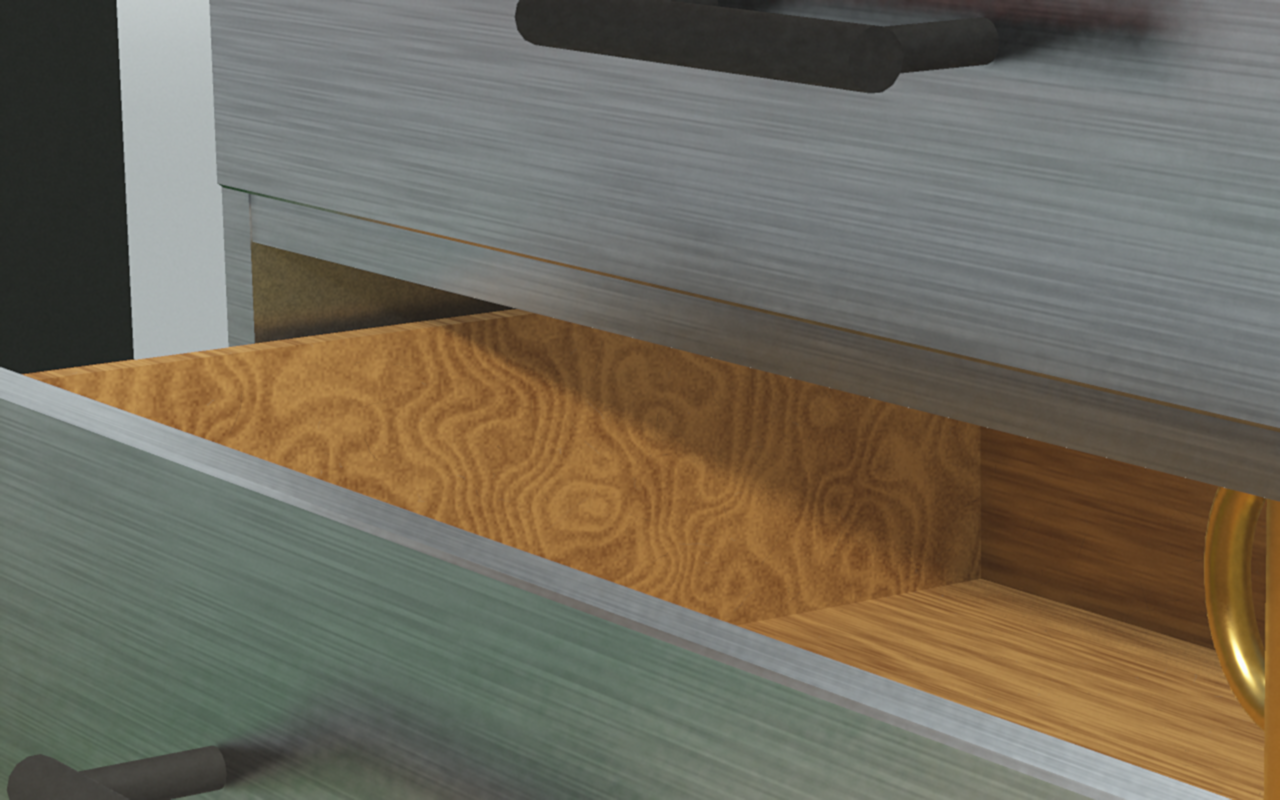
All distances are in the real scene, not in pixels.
> What's the length of the vector from the spot at pixel (606, 518) to the spot at pixel (30, 530)?
Approximately 0.242 m.
> What's the length of the vector from the spot at pixel (194, 488) to the spot at pixel (515, 433)?
Approximately 0.264 m.
> What's the length of the vector from the spot at pixel (986, 151) to the spot at pixel (546, 777)?
Approximately 0.139 m.
> Can you tell me whether the spot at pixel (41, 160) or the spot at pixel (194, 488) is closer to the camera?
The spot at pixel (194, 488).
> Distance to the spot at pixel (606, 518) exceeds distance to the spot at pixel (30, 530) by how much?
Approximately 0.216 m.
> For the spot at pixel (986, 151) and the spot at pixel (515, 433), which is farther from the camera?
The spot at pixel (515, 433).
> please estimate depth for the spot at pixel (546, 777)
Approximately 0.582 m.
